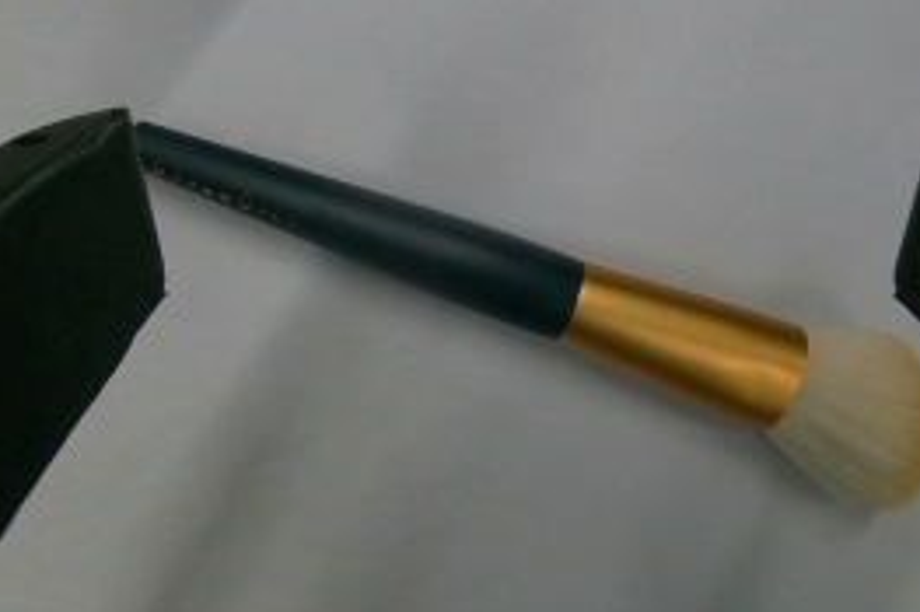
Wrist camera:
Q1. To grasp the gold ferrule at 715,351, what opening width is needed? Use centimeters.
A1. Around 1.8 centimeters

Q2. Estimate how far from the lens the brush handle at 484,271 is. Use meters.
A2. Around 0.146 meters

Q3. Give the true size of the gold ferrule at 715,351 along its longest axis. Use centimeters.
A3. Around 4.5 centimeters

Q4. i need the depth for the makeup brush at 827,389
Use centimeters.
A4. Around 14.4 centimeters

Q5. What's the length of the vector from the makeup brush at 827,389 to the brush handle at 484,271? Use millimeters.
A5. Around 69 millimeters

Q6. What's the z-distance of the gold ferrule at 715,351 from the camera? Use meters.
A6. Around 0.146 meters

